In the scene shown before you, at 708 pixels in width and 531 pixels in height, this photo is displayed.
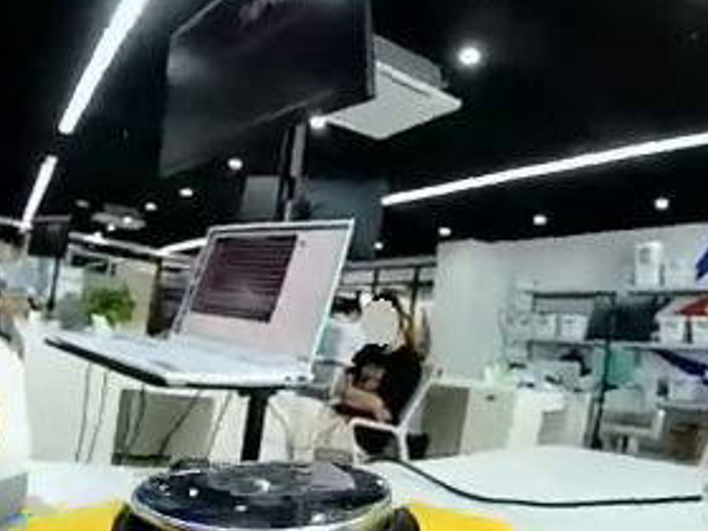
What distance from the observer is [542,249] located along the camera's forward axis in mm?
5530

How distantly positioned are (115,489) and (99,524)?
0.421 meters

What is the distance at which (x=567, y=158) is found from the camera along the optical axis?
378.9cm

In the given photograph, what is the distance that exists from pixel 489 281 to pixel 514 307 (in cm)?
39.0

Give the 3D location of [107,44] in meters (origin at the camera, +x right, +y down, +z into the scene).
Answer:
(-1.452, -1.369, 2.803)

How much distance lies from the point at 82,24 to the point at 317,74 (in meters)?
3.390

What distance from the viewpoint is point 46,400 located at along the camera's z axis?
1.693 meters

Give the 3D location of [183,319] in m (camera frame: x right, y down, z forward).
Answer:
(-0.307, 0.099, 0.930)

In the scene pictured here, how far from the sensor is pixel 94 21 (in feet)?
10.326

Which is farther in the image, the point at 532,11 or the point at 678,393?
the point at 678,393

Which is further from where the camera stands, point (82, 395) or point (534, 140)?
point (534, 140)

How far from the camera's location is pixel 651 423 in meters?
3.531

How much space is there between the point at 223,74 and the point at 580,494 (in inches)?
35.69

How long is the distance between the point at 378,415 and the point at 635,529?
203.1 centimetres

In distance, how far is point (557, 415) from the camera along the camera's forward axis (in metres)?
3.597

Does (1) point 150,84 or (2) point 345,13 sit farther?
(1) point 150,84

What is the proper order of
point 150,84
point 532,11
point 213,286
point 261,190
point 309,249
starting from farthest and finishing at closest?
1. point 150,84
2. point 532,11
3. point 261,190
4. point 213,286
5. point 309,249

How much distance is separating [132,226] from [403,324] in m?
3.960

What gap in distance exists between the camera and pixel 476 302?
562.3 cm

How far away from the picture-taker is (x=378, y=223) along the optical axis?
2.060 meters

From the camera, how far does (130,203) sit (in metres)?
5.528

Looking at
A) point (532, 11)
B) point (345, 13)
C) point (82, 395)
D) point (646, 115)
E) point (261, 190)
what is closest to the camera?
point (345, 13)

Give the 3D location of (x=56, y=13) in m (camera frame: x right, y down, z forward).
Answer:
(-2.011, -1.803, 3.027)
